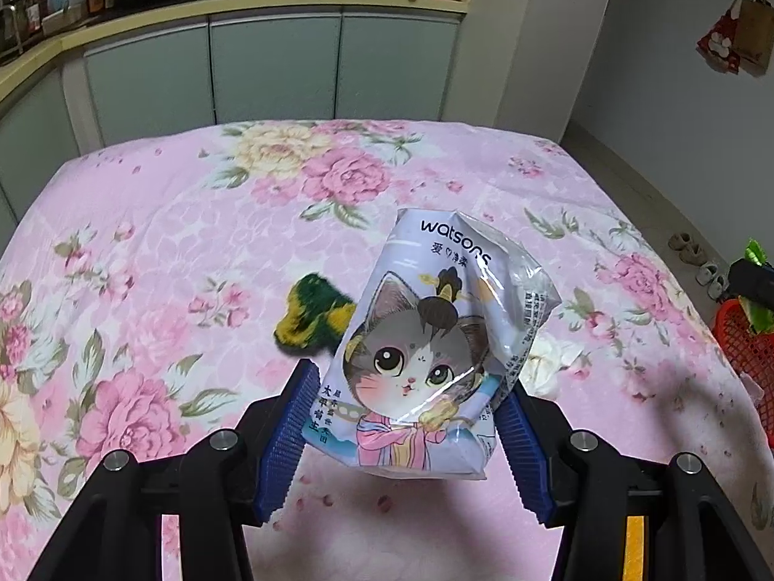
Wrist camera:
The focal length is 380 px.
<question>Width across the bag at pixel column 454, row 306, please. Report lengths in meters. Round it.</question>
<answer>0.04 m.</answer>
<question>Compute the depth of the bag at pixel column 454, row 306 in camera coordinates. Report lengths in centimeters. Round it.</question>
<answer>9 cm.</answer>
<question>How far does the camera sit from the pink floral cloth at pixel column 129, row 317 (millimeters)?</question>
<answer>204 mm.</answer>
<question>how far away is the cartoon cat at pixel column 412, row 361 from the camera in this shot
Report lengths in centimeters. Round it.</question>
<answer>9 cm.</answer>
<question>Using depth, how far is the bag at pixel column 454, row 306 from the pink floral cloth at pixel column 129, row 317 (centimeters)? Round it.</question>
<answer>22 cm.</answer>
